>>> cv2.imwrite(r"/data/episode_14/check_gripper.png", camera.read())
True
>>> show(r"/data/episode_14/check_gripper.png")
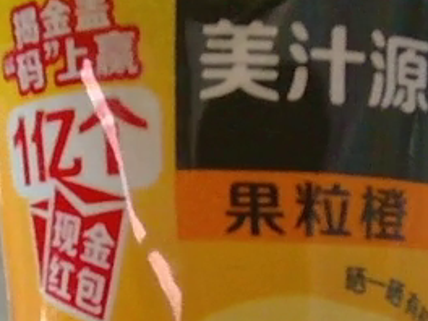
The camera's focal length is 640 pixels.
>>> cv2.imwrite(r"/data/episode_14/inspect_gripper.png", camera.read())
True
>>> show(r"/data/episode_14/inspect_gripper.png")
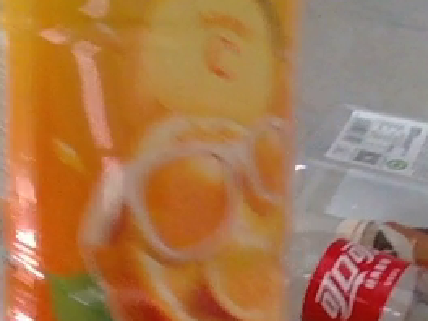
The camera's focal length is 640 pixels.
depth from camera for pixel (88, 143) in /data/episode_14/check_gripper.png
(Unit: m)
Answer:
0.054 m
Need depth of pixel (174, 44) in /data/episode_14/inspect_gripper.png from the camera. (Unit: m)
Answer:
0.115 m
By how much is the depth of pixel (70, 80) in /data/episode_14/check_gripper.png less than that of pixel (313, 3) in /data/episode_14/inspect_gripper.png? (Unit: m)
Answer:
0.686 m
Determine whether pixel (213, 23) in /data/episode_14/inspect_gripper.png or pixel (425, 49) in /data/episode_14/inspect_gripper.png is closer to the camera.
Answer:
pixel (213, 23) in /data/episode_14/inspect_gripper.png
